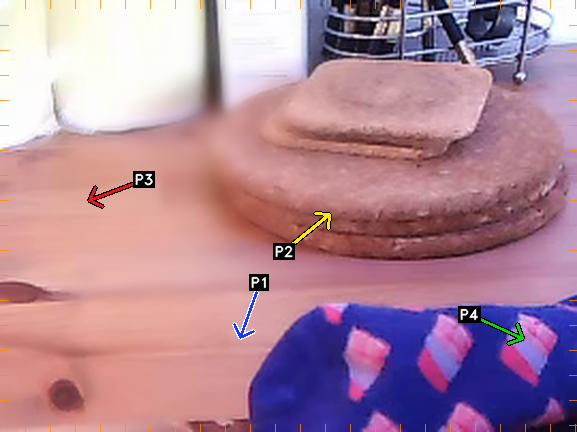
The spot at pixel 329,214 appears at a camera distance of 46.9 centimetres.
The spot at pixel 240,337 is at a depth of 41.7 centimetres.
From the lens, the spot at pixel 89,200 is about 54.1 centimetres away.
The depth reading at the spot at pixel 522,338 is 31.5 centimetres.
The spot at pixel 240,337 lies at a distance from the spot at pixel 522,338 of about 13.9 centimetres.
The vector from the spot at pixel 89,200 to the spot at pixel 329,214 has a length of 15.1 centimetres.
